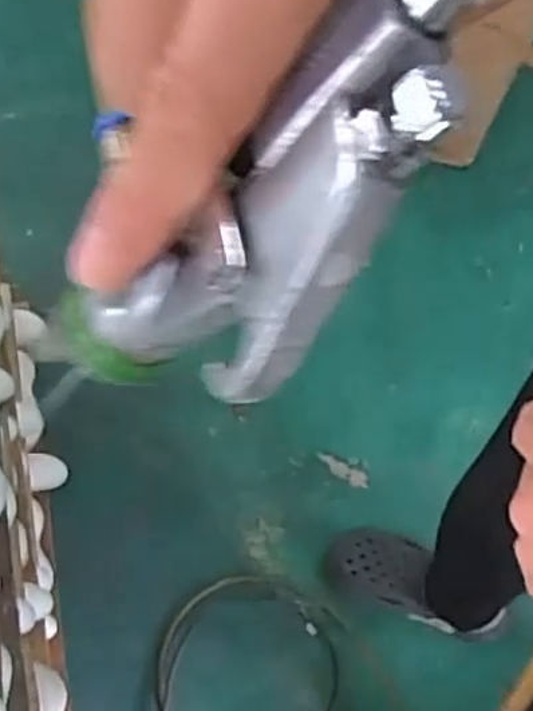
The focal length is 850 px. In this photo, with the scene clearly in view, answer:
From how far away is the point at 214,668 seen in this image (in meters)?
1.272

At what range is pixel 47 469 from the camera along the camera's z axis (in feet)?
3.844

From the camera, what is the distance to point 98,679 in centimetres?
124.3

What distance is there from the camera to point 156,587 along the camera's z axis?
130.5 cm

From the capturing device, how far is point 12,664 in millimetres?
765

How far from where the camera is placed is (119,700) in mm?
1239

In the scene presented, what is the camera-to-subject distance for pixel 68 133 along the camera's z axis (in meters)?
1.715

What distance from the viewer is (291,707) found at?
1253 millimetres
